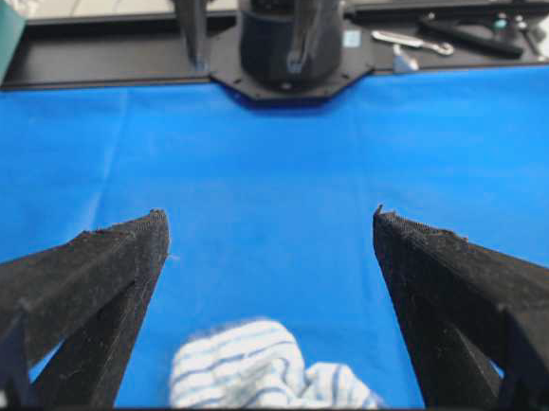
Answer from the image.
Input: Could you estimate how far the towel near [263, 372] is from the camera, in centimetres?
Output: Approx. 41.5 centimetres
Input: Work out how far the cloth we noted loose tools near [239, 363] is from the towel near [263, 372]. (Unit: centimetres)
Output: Approx. 2.3 centimetres
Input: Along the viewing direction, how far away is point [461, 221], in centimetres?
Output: Approx. 56.9 centimetres
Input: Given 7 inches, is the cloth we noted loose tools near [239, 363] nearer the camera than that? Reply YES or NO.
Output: NO
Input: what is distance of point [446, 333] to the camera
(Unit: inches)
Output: Approx. 5.2 inches
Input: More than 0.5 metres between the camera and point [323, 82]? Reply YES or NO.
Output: YES
